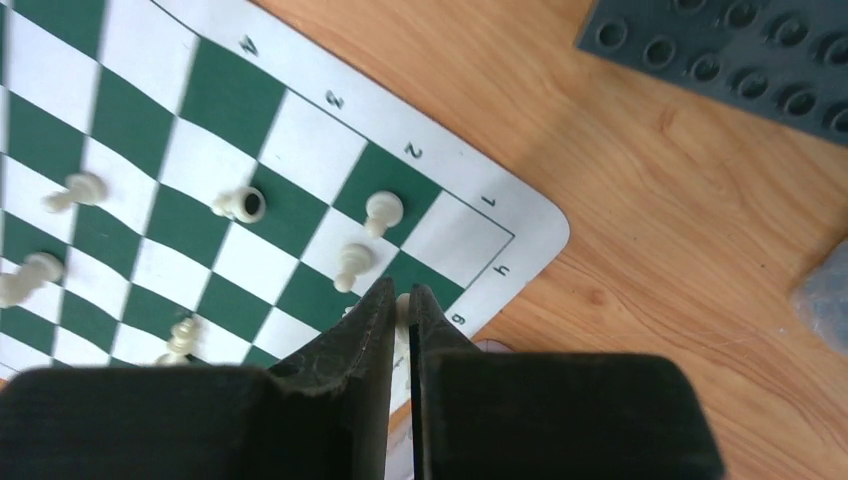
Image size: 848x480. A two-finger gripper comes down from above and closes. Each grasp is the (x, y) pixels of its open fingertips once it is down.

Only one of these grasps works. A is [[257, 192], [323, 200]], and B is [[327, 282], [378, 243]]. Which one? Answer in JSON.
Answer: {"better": "B", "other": "misses"}

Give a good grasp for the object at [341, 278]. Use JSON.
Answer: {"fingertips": [[321, 248], [387, 280]]}

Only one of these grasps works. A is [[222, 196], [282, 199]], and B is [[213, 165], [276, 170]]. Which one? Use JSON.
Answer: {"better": "A", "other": "misses"}

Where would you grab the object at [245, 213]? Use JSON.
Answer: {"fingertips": [[222, 200], [281, 197]]}

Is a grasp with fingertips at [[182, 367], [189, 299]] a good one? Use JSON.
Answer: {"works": false, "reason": "slips"}

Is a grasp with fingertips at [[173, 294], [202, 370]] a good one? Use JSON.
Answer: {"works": true}

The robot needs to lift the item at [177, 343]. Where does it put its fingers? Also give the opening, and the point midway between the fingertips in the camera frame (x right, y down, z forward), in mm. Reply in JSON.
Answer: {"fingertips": [[138, 307], [231, 362]], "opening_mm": 61, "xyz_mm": [-137, 58, 250]}

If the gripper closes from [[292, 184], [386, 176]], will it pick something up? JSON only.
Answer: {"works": false, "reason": "misses"}

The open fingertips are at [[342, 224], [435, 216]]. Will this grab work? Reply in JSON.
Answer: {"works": true}

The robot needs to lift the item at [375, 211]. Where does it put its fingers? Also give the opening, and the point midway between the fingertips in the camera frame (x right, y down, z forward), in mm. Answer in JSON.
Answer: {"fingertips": [[368, 179], [394, 239]], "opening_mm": 30, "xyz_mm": [-17, -12, 187]}

